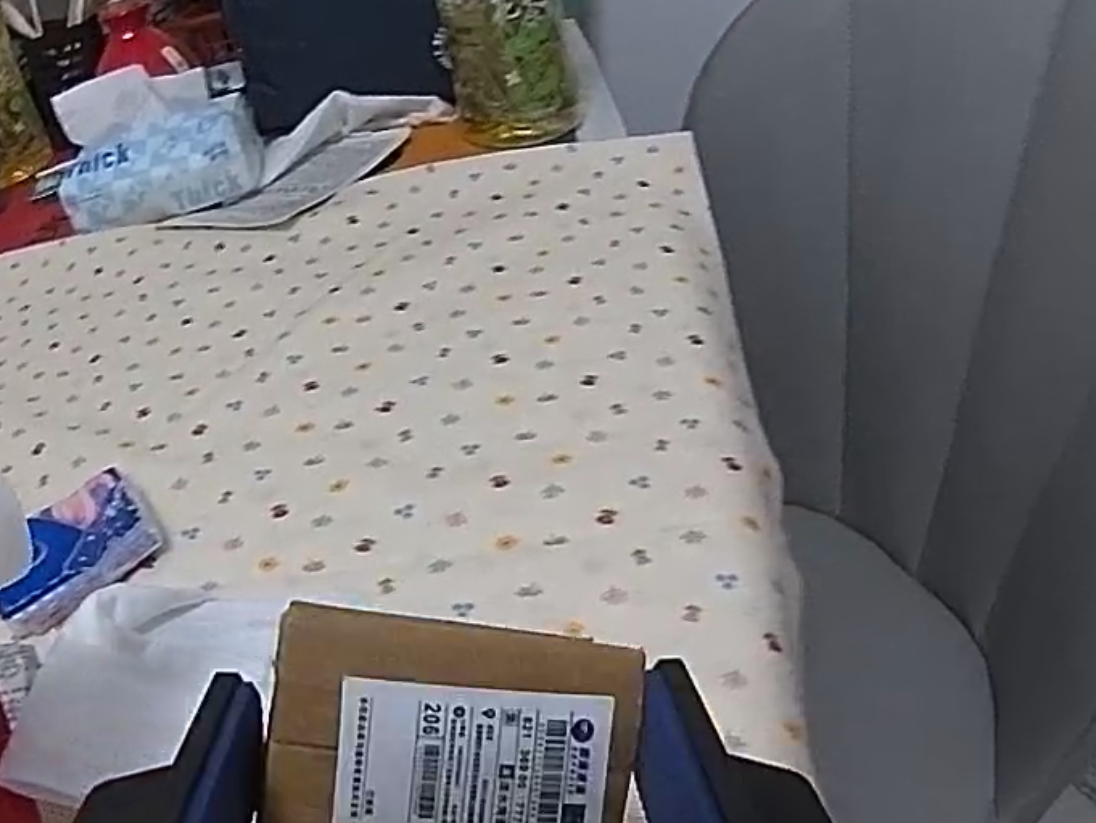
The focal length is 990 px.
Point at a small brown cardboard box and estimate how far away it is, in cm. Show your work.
Position in the image: (329, 648)
Opposite edges: (270, 729), (629, 776)
Apparent size = √((629 − 270)² + (776 − 729)²) = 362 px
Actual size ≈ 4.2 cm
Distance from the camera = focal length × actual size ÷ apparent size = 990 × 4.2 ÷ 362 = 11.5 cm
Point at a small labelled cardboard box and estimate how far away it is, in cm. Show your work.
Position in the image: (427, 749)
Opposite edges: (270, 729), (630, 776)
Apparent size = √((630 − 270)² + (776 − 729)²) = 363 px
Actual size ≈ 4.2 cm
Distance from the camera = focal length × actual size ÷ apparent size = 990 × 4.2 ÷ 363 = 11.5 cm
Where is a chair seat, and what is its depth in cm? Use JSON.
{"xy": [892, 677], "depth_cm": 60.3}
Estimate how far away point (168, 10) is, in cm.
93.1
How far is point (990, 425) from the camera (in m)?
0.57
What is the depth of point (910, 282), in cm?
61.2
